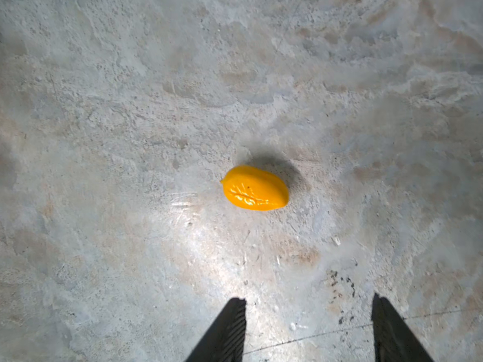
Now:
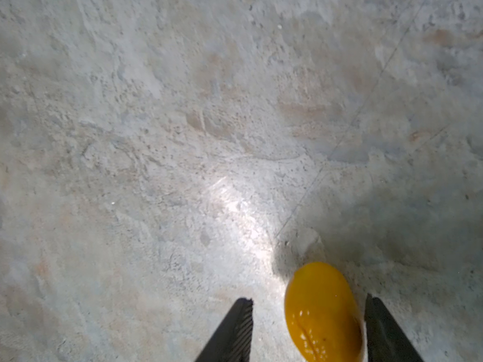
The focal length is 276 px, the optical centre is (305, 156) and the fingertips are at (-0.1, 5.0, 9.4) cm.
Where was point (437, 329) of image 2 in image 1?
[322, 197]
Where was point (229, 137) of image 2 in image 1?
[190, 96]
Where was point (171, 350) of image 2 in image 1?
[151, 253]
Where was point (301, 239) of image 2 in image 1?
[238, 154]
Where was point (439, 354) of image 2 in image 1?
[325, 214]
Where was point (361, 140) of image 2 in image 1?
[268, 90]
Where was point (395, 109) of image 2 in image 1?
[284, 71]
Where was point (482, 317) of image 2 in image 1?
[344, 185]
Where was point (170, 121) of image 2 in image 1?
[152, 89]
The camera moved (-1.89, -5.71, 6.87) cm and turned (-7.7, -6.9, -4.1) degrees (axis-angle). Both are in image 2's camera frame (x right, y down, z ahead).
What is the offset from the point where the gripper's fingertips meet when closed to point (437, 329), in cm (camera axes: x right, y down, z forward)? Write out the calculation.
Same point in image 1: (322, 197)
Lens distortion: small
With the camera's turn undone = (322, 197) rotated by (7.7, 6.9, 4.1) degrees = (354, 162)
Disparity in y = 162 − 329 = -167 px
Pixels from centre = 162 − 156 = 6 px
Depth = (focal length × move down − pixels from centre × move ahead) ÷ disparity = (276 × (-5.71) − 6 × 6.87) ÷ (-167) = (-1575.96 − 41.22) ÷ (-167) = -1617.18 ÷ (-167) = 9.7 cm
Right of the camera ≈ 4.6 cm
Down from the camera ≈ 5.7 cm
From the fingertips = (right, down, depth) − fingertips = (4.6, 5.7, 9.7) − (-0.1, 5.0, 9.4) = (4.7, 0.7, 0.3) cm
Between the fingers? maybe
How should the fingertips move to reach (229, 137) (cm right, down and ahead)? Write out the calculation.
Same point in image 1: (190, 96)
Lens distortion: small
With the camera's turn undone = (190, 96) rotated by (7.7, 6.9, 4.1) degrees = (229, 52)
Disparity in y = 52 − 137 = -85 px
Pixels from centre = 52 − 156 = -104 px
Depth = (focal length × move down − pixels from centre × move ahead) ÷ disparity = (276 × (-5.71) − (-104) × 6.87) ÷ (-85) = (-1575.96 − (-714.48)) ÷ (-85) = -861.48 ÷ (-85) = 10.1 cm
Right of the camera = (x − centre x) × depth ÷ focal length = (229 − 305) × 10.1 ÷ 276 = -2.8 cm
Down from the camera = (y − centre y) × depth ÷ focal length = (137 − 156) × 10.1 ÷ 276 = -0.7 cm
From the fingertips = (right, down, depth) − fingertips = (-2.8, -0.7, 10.1) − (-0.1, 5.0, 9.4) = (-2.7, -5.7, 0.7) cm
Between the fingers? no
